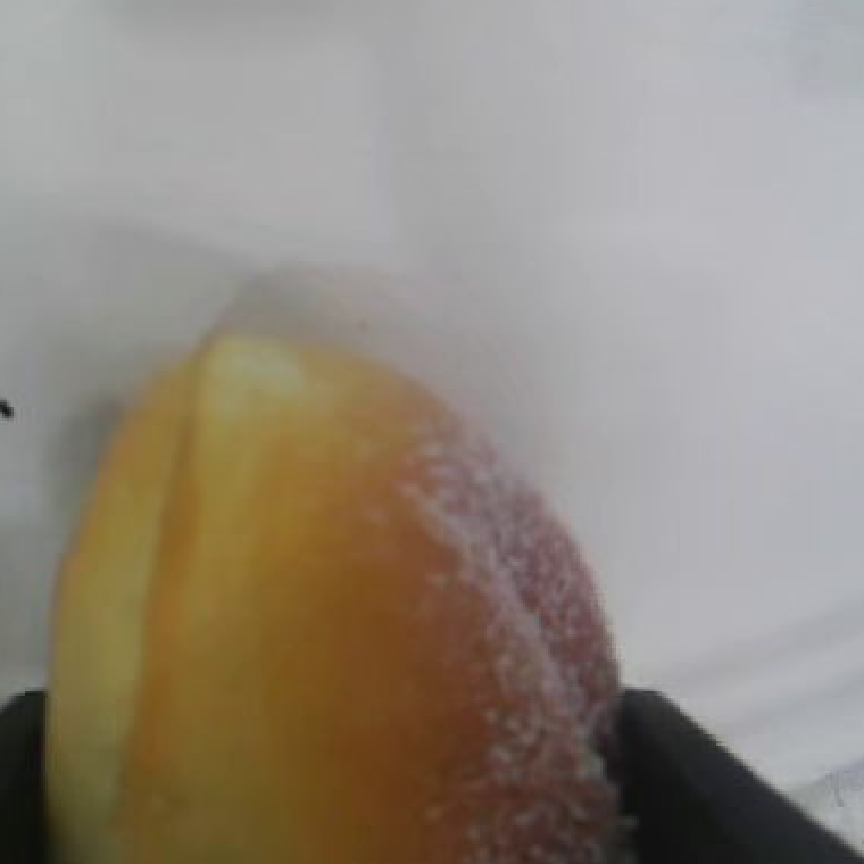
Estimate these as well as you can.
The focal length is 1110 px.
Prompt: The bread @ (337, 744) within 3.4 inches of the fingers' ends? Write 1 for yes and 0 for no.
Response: 1

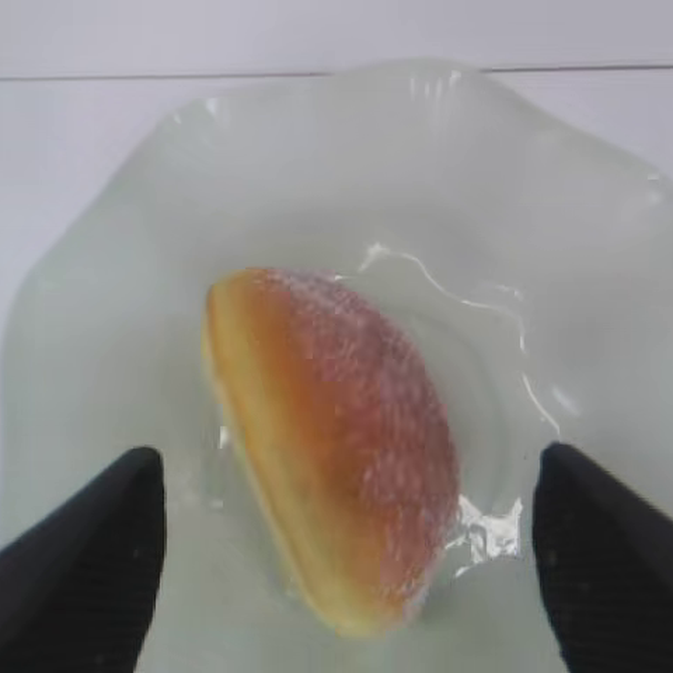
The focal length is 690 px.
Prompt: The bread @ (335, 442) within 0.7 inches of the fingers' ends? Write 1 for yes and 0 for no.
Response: 0

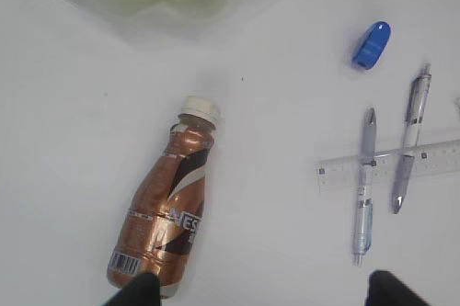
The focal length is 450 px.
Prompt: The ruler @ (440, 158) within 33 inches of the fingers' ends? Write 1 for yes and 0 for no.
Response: 1

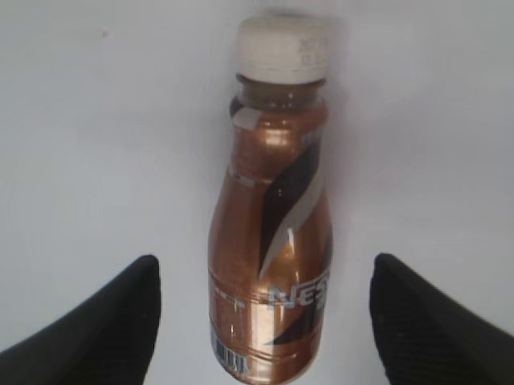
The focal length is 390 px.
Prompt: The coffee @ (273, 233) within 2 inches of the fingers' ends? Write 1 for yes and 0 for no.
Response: 1

